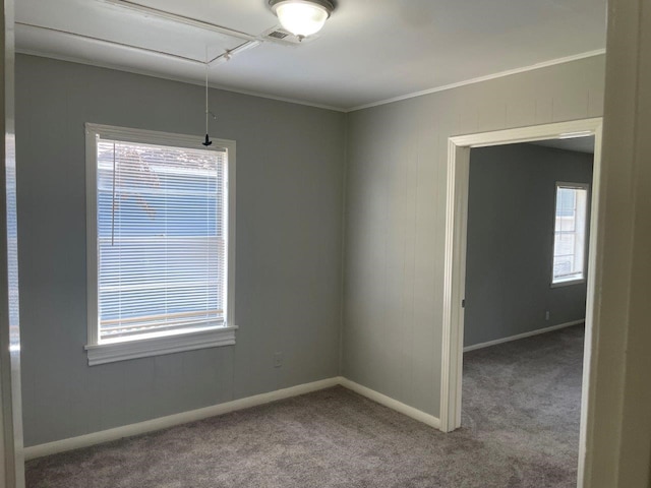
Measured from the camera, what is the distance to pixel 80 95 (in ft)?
10.3

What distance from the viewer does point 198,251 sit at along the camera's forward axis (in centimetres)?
371

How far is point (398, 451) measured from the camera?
3.29 metres

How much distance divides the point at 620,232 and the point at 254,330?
372 centimetres

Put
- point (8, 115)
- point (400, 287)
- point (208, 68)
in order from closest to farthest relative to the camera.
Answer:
point (8, 115) < point (208, 68) < point (400, 287)

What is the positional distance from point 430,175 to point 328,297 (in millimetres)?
1480

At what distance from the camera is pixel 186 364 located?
3.69 metres

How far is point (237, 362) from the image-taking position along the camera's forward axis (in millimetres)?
3947

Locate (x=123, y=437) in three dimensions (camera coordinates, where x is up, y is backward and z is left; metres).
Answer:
(-1.35, -3.41, 1.41)

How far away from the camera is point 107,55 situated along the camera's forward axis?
9.86 ft

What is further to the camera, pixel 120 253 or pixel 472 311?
pixel 472 311

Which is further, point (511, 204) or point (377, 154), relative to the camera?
point (511, 204)

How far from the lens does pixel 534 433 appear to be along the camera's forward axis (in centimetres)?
360

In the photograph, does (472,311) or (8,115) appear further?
(472,311)

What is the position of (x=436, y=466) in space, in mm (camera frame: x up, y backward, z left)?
(-1411, -3111, -707)

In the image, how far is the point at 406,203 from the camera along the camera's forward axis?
12.7ft

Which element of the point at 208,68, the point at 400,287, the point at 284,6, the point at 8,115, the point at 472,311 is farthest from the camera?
the point at 472,311

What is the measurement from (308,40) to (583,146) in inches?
201

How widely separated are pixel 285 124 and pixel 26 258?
6.98ft

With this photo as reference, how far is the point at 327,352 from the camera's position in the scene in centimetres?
449

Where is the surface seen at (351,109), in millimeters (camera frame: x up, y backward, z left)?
(1194, -4340, -230)

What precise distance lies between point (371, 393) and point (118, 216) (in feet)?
8.25

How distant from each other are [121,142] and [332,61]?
1.52 m
